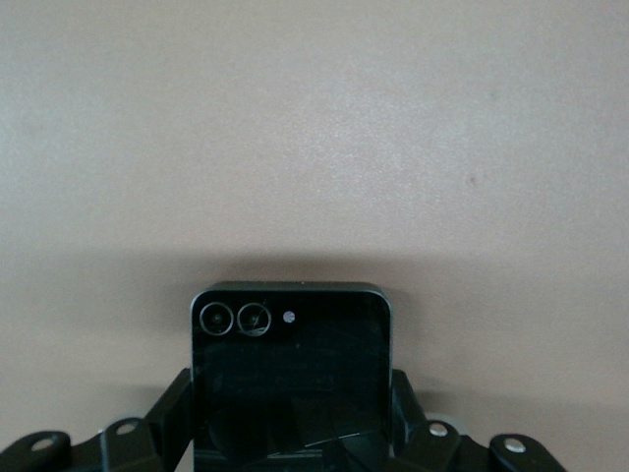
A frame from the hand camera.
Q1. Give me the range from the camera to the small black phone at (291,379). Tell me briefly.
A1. Looks like 133 mm.

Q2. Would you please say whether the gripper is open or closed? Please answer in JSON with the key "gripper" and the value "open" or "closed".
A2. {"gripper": "open"}

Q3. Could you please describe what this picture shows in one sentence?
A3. A black phone with two round rear camera lenses sits between the two black jaws of a gripper, in front of a plain beige surface.

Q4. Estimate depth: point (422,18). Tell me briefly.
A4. Around 138 mm.

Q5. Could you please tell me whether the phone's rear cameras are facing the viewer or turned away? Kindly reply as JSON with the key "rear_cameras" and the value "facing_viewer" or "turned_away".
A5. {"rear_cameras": "facing_viewer"}

